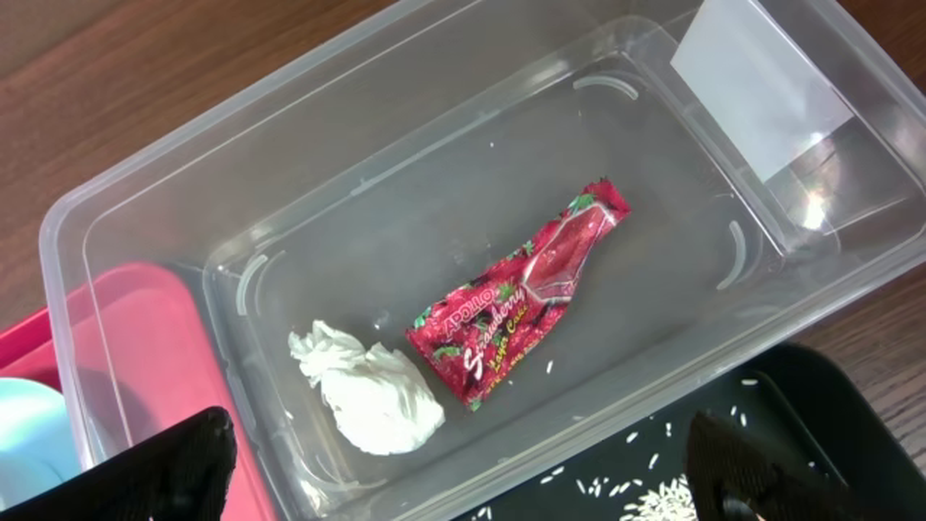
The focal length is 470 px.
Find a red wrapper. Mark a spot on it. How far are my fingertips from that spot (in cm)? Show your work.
Where the fingertips would meet: at (457, 431), depth ≈ 9.5 cm
Red wrapper: at (473, 333), depth ≈ 24.8 cm
Ahead = object depth − fingertip depth = 24.8 − 9.5 = 15.3 cm
Right of the fingertips ≈ 0.8 cm
Down from the fingertips ≈ 0.5 cm
Distance = √(ahead² + right² + down²) = √(15.3² + 0.8² + 0.5²) = 15.3 cm
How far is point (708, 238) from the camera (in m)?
0.252
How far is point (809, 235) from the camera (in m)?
0.235
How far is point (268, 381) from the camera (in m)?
0.267
